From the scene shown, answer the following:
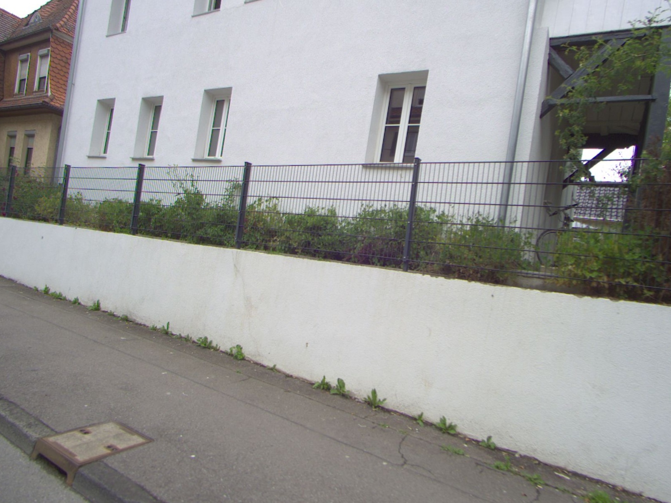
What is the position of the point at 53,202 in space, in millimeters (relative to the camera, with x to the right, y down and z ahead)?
(-5844, -978, 8863)

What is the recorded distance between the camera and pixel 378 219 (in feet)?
18.4

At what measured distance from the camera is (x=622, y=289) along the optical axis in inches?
136

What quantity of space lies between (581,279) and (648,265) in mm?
496

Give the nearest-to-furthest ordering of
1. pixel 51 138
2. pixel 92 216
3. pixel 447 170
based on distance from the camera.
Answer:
pixel 447 170 → pixel 92 216 → pixel 51 138

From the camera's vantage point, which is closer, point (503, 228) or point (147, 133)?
point (503, 228)

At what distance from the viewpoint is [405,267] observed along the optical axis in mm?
5105

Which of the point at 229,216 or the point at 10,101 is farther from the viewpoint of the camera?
the point at 10,101

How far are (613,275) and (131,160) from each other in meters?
9.35

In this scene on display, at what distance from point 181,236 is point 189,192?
862mm

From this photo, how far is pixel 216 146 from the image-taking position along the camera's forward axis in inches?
340

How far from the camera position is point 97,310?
7152 millimetres

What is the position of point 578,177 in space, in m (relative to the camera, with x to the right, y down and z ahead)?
(2.18, -0.64, 3.65)

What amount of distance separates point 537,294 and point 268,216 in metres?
4.33

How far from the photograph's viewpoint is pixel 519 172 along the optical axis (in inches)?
197

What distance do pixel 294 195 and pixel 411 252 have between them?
9.65 ft

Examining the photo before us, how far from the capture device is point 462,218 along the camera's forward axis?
5.19 meters

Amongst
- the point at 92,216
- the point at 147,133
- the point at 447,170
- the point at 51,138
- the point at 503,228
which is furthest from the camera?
the point at 51,138

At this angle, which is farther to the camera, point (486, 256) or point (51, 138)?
point (51, 138)

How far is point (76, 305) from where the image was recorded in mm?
7425

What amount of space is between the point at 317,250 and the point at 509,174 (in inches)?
91.1

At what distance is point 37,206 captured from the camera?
32.6ft

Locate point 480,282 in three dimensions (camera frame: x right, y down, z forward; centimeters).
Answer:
(142, 29, 399)
